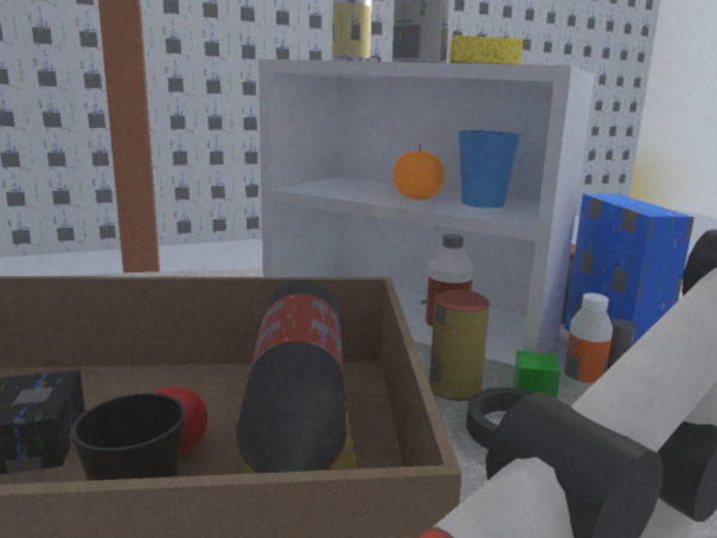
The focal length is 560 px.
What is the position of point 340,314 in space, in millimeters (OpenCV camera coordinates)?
(-22, 59, 740)

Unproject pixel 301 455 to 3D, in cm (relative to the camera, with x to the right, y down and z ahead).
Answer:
(-4.0, 13.4, 41.1)

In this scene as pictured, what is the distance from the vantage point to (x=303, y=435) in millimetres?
421

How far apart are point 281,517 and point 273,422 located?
3.21 inches

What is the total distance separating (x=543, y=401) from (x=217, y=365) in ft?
1.818

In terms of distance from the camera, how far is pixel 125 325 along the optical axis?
0.727m

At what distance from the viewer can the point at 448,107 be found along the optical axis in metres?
0.875

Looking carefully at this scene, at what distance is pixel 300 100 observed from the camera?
0.882 metres

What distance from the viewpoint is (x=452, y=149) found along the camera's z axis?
890 millimetres

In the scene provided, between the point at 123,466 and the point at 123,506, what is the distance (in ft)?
0.339

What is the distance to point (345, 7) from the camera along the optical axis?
0.836 meters

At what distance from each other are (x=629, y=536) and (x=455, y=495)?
136 mm

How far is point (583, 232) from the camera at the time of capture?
0.823 metres

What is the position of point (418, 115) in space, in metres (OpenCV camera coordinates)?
(0.099, -0.251, 0.904)

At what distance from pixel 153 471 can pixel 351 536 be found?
18.2cm

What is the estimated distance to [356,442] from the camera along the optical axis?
588mm

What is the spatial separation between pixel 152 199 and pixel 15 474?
2238mm

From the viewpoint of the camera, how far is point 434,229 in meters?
0.941
